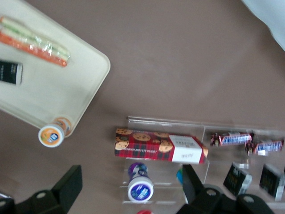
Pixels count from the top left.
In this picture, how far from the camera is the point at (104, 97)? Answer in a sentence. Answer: From the lens, the point at (104, 97) is about 48.4 cm away.
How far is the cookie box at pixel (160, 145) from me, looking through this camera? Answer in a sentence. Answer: The distance between the lens and the cookie box at pixel (160, 145) is 41.9 cm.
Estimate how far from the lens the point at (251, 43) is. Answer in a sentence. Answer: The point at (251, 43) sits 50.7 cm from the camera.
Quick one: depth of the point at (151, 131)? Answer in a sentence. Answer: The point at (151, 131) lies at roughly 52.1 cm from the camera.
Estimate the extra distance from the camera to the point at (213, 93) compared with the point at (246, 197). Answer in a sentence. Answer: The point at (213, 93) is farther from the camera than the point at (246, 197) by 43.4 cm.
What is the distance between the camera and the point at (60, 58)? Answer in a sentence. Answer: From the lens, the point at (60, 58) is about 44.4 cm away.
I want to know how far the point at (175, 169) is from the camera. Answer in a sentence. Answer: From the viewpoint of this photo, the point at (175, 169) is 56.3 cm away.
